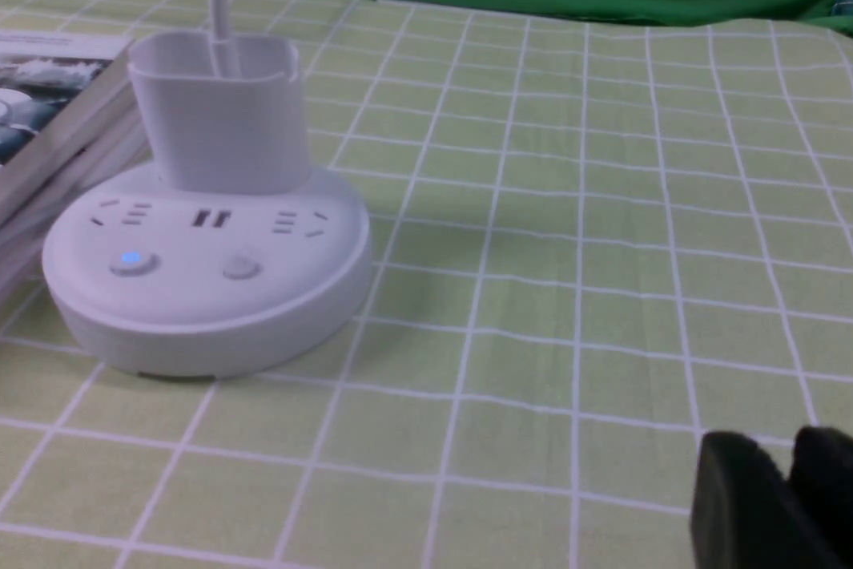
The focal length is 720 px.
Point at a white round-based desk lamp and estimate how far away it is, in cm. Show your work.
Position in the image: (208, 257)
Endpoints: (127, 66), (261, 370)
Apparent size = √((261 - 127)² + (370 - 66)²) = 332 px
Physical size ≈ 13.8 cm
Depth = focal length · physical size / apparent size = 720 · 13.8 / 332 = 29.9 cm
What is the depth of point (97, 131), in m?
0.393
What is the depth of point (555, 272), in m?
0.356
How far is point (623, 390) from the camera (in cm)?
30.2
